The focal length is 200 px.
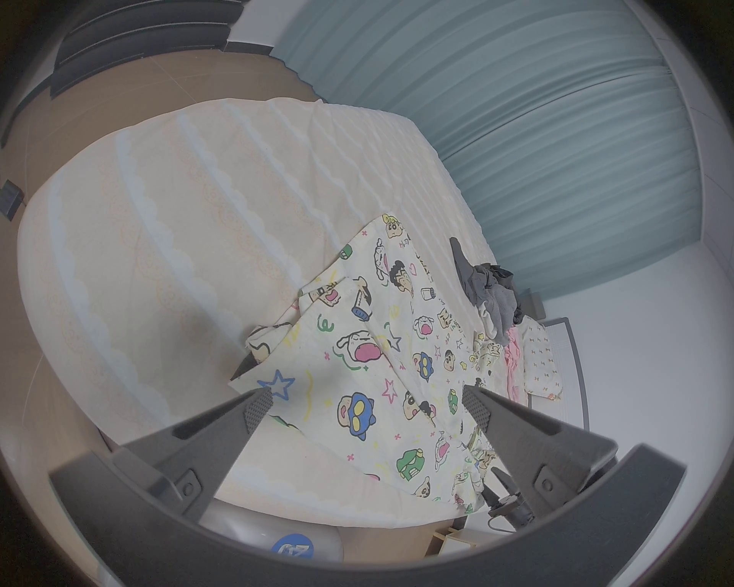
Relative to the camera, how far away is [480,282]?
0.531m

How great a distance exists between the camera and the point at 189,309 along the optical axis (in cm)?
11.0

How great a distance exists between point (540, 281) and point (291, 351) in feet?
7.263

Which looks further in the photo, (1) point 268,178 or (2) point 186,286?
(1) point 268,178

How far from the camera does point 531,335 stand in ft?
4.022

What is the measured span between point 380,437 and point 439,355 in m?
0.188

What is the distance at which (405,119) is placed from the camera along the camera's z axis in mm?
825

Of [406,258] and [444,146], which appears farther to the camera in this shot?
[444,146]

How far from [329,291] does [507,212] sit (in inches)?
64.97

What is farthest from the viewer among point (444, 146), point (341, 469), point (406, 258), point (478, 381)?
point (444, 146)

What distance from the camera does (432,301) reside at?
13.86 inches

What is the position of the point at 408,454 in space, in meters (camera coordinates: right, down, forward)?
(0.051, 0.194, 0.195)

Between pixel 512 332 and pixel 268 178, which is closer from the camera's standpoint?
pixel 268 178

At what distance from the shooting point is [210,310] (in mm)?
121

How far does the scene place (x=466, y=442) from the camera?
307mm

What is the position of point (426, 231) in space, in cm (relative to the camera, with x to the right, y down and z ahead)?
(14.4, -14.8, 45.0)

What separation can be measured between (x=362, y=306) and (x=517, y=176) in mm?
1582

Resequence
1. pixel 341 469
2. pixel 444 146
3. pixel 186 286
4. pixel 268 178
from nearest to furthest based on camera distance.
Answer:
pixel 186 286 → pixel 341 469 → pixel 268 178 → pixel 444 146

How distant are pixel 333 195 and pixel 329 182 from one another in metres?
0.022

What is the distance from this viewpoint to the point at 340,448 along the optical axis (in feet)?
0.479

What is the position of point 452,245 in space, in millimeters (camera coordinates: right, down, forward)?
(256, -143, 554)

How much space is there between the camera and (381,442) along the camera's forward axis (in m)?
0.177

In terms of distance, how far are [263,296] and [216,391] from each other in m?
0.082
